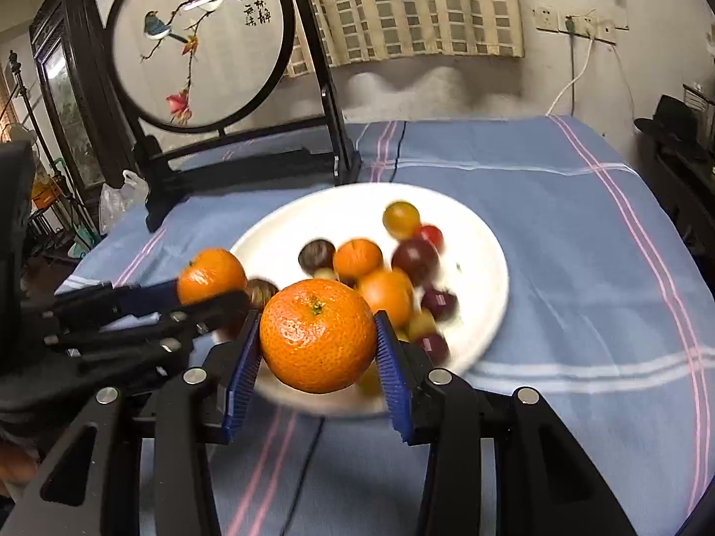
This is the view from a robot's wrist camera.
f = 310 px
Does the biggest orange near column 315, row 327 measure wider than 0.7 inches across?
Yep

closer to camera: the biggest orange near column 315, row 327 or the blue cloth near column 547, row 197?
The biggest orange

